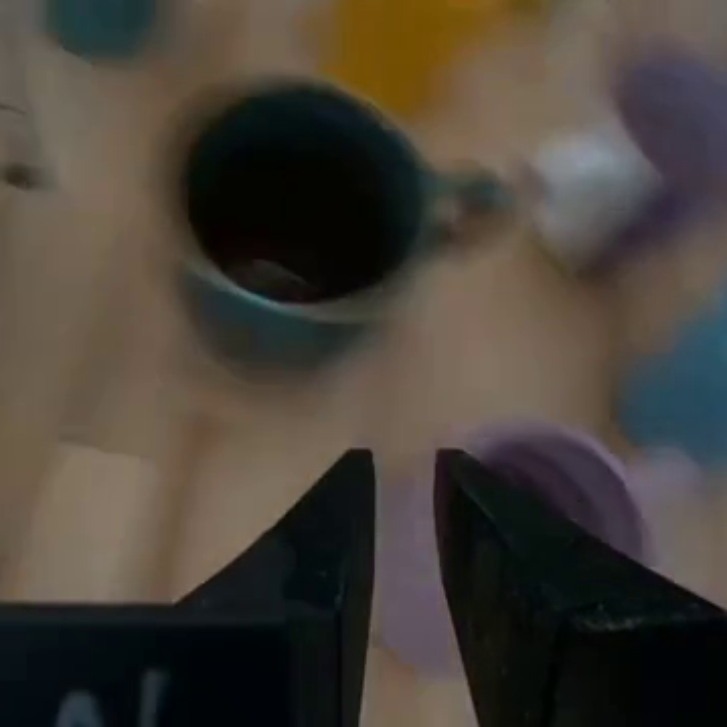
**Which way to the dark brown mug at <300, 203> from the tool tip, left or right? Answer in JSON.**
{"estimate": "left"}

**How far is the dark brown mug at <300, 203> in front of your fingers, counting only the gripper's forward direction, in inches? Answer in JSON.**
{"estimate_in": 7.8}

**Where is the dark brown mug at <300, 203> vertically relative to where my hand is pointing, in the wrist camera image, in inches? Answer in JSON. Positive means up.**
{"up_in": 1.1}

